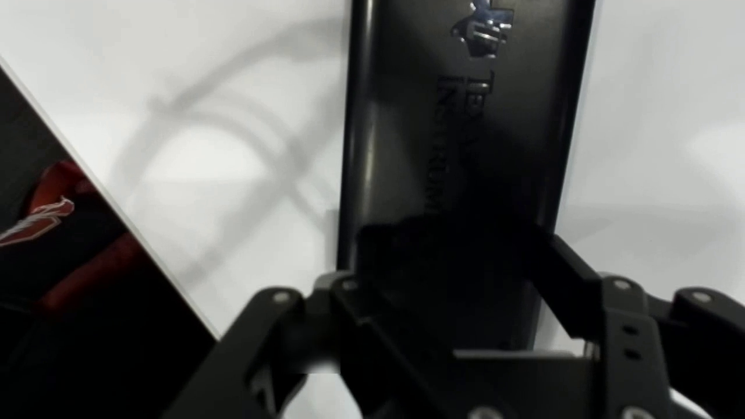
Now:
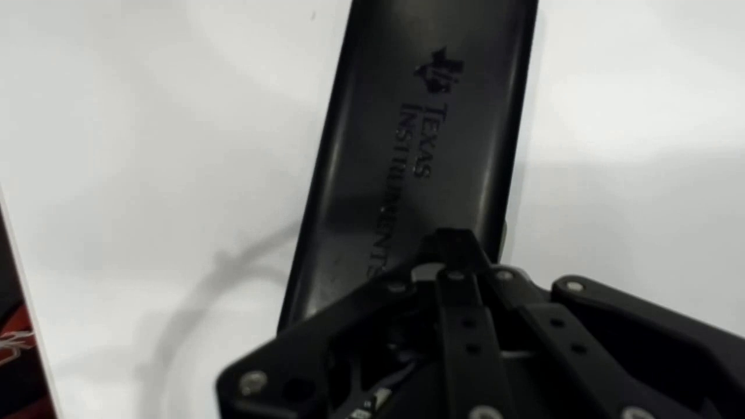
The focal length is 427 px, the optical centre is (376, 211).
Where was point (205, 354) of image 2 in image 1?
[273, 139]
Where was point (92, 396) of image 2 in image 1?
[166, 204]
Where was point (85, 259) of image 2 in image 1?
[102, 60]
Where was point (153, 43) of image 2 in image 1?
out of view
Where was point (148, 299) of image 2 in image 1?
[191, 92]
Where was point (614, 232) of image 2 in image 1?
out of view
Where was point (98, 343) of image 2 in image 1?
[152, 151]
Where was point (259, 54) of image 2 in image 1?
out of view
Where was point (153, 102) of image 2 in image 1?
out of view
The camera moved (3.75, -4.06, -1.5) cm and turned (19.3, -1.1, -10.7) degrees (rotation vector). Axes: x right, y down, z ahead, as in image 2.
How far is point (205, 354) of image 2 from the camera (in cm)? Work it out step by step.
Same point in image 1: (273, 139)
Lens distortion: small
With the camera's turn undone = (273, 139) rotated by (-19.3, 1.1, 10.7) degrees = (284, 266)
Disparity in y = 266 − 354 = -88 px
Pixels from centre = 266 − 211 = 55 px
Depth = (focal length × move down − pixels from centre × move ahead) / disparity = (427 × (-4.06) − 55 × (-1.5)) / (-88) = (-1733.62 − (-82.5)) / (-88) = -1651.12 / (-88) = 18.8 cm
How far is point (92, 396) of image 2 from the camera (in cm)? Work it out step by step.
Same point in image 1: (166, 204)
Lens distortion: small
With the camera's turn undone = (166, 204) rotated by (-19.3, 1.1, 10.7) degrees = (160, 311)
Disparity in y = 311 − 396 = -85 px
Pixels from centre = 311 − 211 = 100 px
Depth = (focal length × move down − pixels from centre × move ahead) / disparity = (427 × (-4.06) − 100 × (-1.5)) / (-85) = (-1733.62 − (-150)) / (-85) = -1583.62 / (-85) = 18.6 cm
